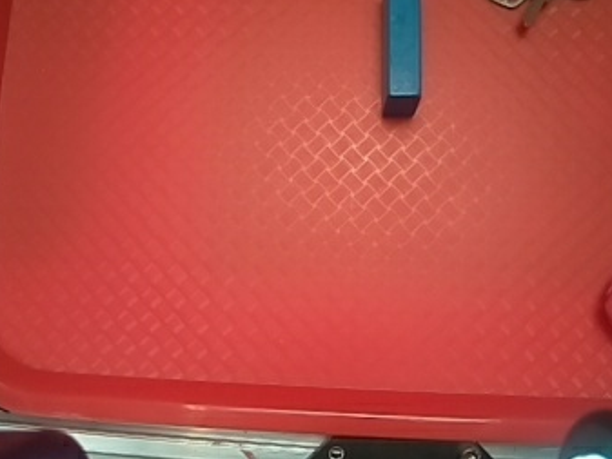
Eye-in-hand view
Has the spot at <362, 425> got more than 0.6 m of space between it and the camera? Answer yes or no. No
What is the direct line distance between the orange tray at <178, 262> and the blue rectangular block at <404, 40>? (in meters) The distance is about 0.142 m.
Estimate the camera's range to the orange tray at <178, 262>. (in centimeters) The camera is 28.0 cm from the orange tray at <178, 262>.
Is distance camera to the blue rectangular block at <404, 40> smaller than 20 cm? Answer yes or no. No
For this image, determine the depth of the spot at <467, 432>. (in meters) It's roughly 0.255 m from the lens.
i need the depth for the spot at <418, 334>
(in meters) Its depth is about 0.272 m.
